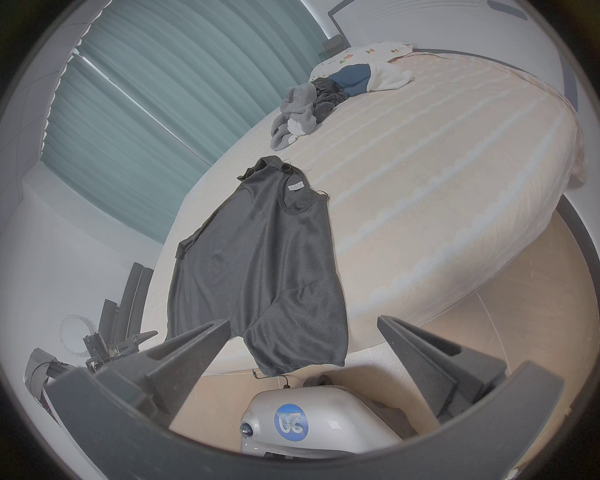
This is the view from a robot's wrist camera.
Give the 3D distance separating the spot at (328, 145) and the spot at (256, 317).
[A] 18 centimeters [B] 173 centimeters [C] 38 centimeters [D] 81 centimeters
[C] 38 centimeters
The spot at (256, 317) or the spot at (400, 269): which one is farther away from the camera?
[A] the spot at (256, 317) [B] the spot at (400, 269)
[A] the spot at (256, 317)
What depth would a depth sensor at the camera report for the spot at (157, 275)?
[A] 50 centimeters [B] 75 centimeters
[B] 75 centimeters
Please give distance of the spot at (243, 193) from the spot at (277, 124).
[A] 29 centimeters [B] 17 centimeters
[A] 29 centimeters
Need the farther of the spot at (243, 193) and the spot at (328, 145) from the camera.
[A] the spot at (243, 193) [B] the spot at (328, 145)
[A] the spot at (243, 193)
Estimate the distance between the camera and the spot at (282, 105).
[A] 23 centimeters [B] 33 centimeters [C] 65 centimeters [D] 46 centimeters
[D] 46 centimeters
Distance of the spot at (277, 124) from the lens?
[A] 11 centimeters [B] 106 centimeters [C] 50 centimeters [D] 24 centimeters
[C] 50 centimeters
